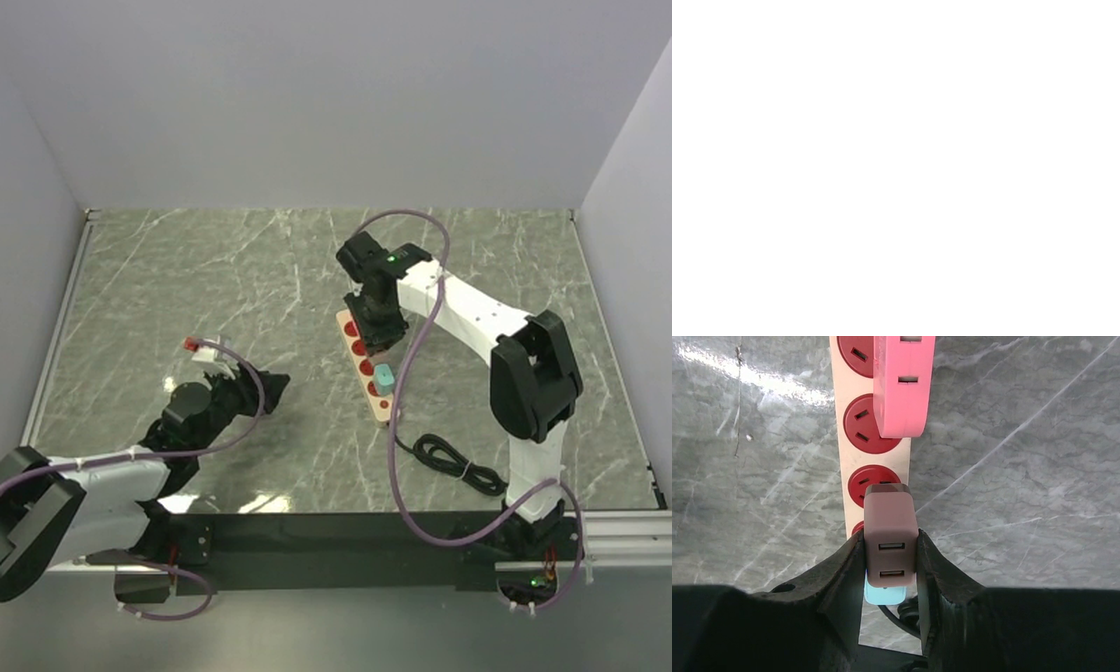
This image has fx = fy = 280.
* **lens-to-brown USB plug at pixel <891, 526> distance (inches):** 5.0
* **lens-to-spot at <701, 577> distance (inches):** 11.3
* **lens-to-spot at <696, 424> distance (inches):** 7.6
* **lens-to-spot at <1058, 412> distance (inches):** 7.4
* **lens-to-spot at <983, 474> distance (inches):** 8.6
